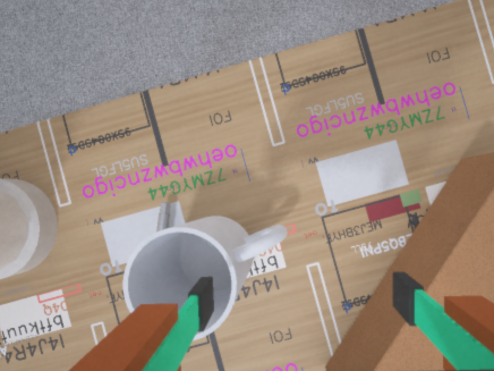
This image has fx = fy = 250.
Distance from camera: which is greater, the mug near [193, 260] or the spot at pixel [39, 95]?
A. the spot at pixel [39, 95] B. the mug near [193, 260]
A
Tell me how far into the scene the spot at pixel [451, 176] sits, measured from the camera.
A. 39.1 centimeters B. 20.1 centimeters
B
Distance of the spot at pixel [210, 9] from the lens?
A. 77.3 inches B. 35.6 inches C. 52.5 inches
B
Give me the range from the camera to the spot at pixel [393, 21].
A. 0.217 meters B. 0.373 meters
A
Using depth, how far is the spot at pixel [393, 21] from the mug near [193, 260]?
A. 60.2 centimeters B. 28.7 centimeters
B
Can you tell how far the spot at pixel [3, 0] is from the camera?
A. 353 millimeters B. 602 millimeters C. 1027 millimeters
C
